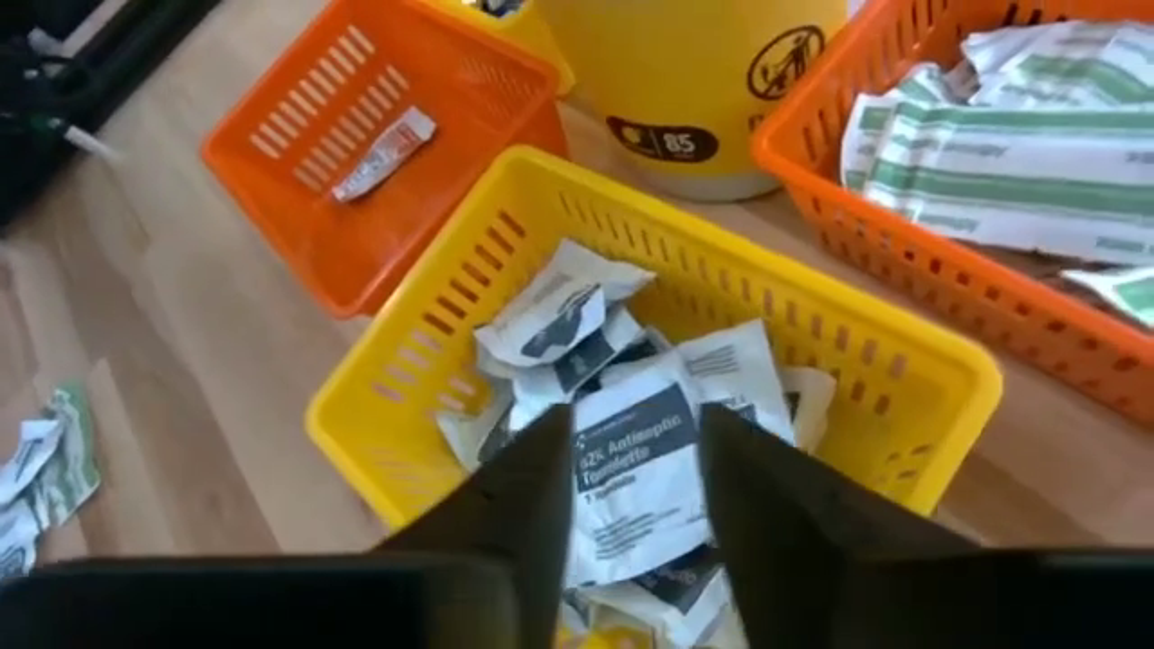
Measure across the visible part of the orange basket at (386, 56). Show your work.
Real span ≈ 11.7 cm
Edge pixels: (263, 232), (495, 37)
Span in the image = √((495 - 263)² + (232 - 37)²) = 303 px
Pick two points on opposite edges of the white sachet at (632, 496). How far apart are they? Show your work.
Real span ≈ 5.3 cm
Edge pixels: (623, 381), (638, 573)
Span in the image = √((638 - 623)² + (573 - 381)²) = 193 px
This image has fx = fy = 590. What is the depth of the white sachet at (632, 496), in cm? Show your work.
Distance from the camera = focal length · real span / span in the image = 590 · 5.3 / 193 = 16.2 cm
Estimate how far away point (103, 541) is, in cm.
27.9
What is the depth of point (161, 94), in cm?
43.5
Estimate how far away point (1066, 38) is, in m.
0.157
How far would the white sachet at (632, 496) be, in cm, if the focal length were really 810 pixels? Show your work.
Distance from the camera = focal length · real span / span in the image = 810 · 5.3 / 193 = 22.2 cm
